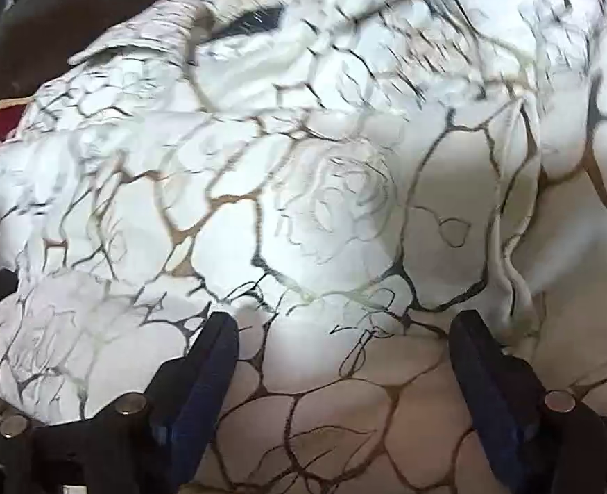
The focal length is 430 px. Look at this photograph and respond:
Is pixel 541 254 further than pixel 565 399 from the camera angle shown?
Yes

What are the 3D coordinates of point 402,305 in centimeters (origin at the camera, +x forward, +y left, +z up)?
(11.4, -2.7, -1.6)

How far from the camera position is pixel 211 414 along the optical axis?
9.0cm

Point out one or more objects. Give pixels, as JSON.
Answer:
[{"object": "small black tag", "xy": [251, 22]}]

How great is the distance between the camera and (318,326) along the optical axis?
11.7 cm

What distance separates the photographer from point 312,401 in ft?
0.34

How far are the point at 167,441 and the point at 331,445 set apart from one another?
43mm

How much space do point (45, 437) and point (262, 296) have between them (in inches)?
2.91

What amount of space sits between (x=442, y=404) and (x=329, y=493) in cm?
3.6

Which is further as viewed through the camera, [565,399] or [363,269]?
[363,269]

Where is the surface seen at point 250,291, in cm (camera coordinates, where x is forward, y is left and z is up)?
(12.7, 1.6, -1.3)

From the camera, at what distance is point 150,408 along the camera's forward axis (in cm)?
7.7

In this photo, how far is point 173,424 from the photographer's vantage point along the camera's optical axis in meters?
0.07

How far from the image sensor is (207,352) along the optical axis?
0.318ft

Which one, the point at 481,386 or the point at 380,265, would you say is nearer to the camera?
the point at 481,386

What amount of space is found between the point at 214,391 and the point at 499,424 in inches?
2.47

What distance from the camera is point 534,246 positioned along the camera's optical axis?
101 mm

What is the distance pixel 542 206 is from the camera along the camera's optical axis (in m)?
0.10
